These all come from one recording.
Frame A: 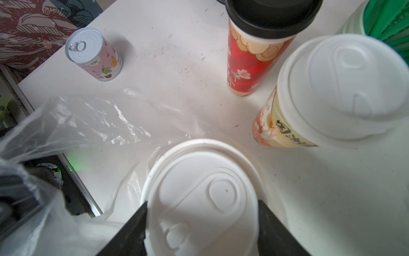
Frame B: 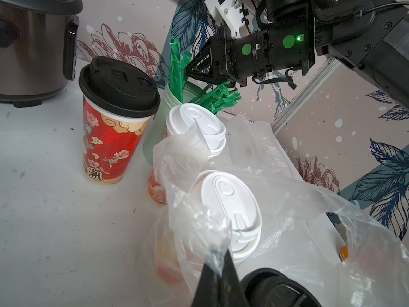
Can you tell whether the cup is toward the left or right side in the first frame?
Right.

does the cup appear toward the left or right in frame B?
Left.

